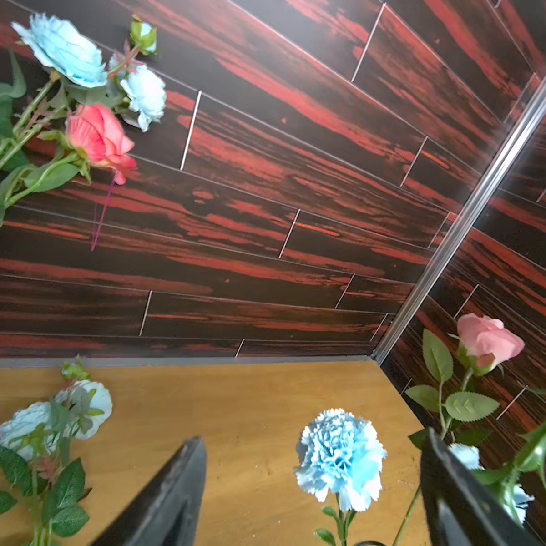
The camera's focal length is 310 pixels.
Query: Suppose a toss meant for the pink rose near (96,135) hit the blue bloom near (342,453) instead. Did it go wide to the right or left of the target, as seen by the camera?
Result: Right.
Query: Between the claim that the pink rose near (96,135) is further left than the blue bloom and the claim that the blue bloom is further left than the pink rose near (96,135), which is mistaken, the first claim or the second claim?
Result: The second claim.
